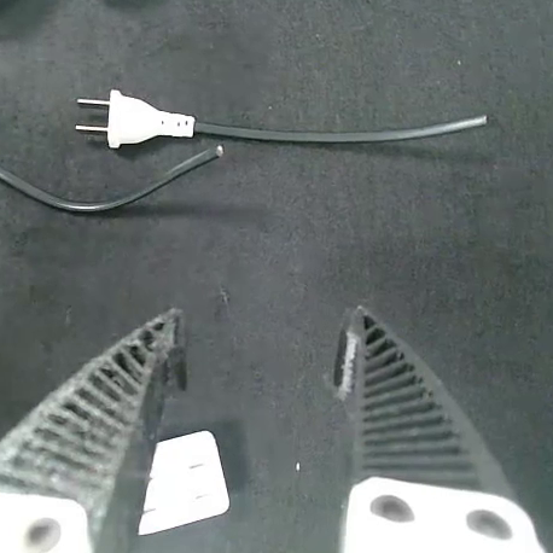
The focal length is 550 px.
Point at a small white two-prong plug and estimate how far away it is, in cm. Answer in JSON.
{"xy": [135, 121], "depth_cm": 24.6}
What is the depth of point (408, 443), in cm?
9.0
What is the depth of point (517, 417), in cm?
23.7
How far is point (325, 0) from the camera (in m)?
0.264
